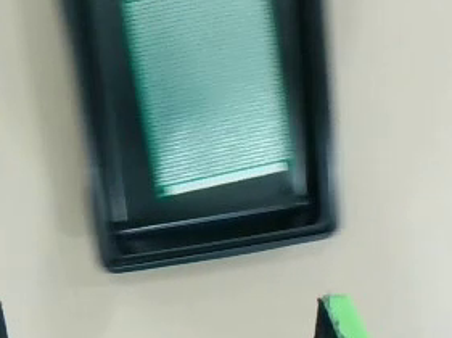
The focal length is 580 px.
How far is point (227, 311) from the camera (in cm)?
36.0
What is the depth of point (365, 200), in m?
0.350
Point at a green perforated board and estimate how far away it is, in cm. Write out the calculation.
Location: (201, 37)
Edges: (136, 95), (280, 68)
Size in pixels = √((280 − 136)² + (95 − 68)²) = 147 px
Actual size ≈ 8.4 cm
Depth = focal length × actual size ÷ size in pixels = 580 × 8.4 ÷ 147 = 33.1 cm
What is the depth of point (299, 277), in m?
0.358
